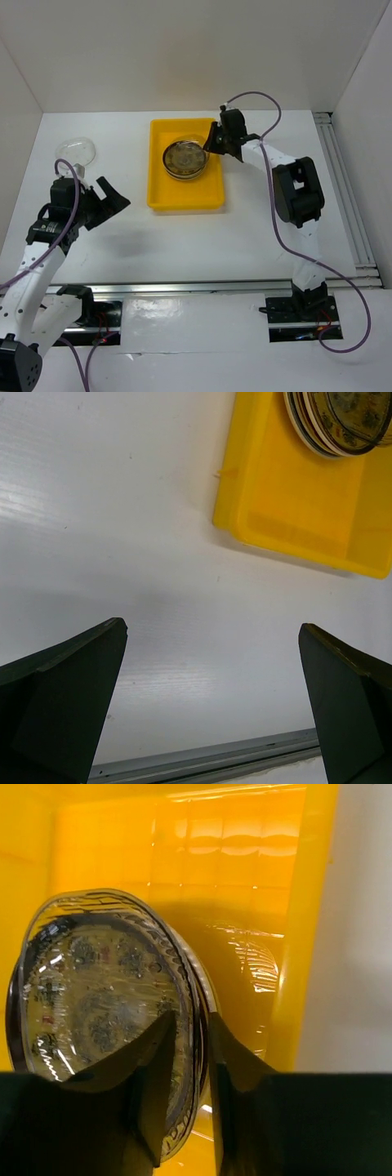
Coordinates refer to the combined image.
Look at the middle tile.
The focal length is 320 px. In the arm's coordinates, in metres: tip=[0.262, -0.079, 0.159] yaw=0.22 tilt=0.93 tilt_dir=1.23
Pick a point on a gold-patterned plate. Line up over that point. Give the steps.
Gold-patterned plate: at (347, 417)
Going straight down, the gripper lands at: (115, 591)
Offset right in the picture ≈ 0.242 m
Offset up in the picture ≈ 0.178 m
Picture right, in the arm's axes = (cos(yaw), sin(yaw)) = (cos(0.22), sin(0.22)) = (0.976, 0.218)
Picture up, in the arm's axes = (-sin(yaw), cos(yaw)) = (-0.218, 0.976)
Move = offset right × picture right + offset up × picture up = 0.242 × (0.976, 0.218) + 0.178 × (-0.218, 0.976) = (0.197, 0.226) m
Target = tip + move = (0.262, -0.079) + (0.197, 0.226) = (0.459, 0.147) m
Length of the move = √(0.197² + 0.226²) = 0.300 m
Lined up to begin with (within 0.02 m)? 0.300 ≥ 0.02, so no
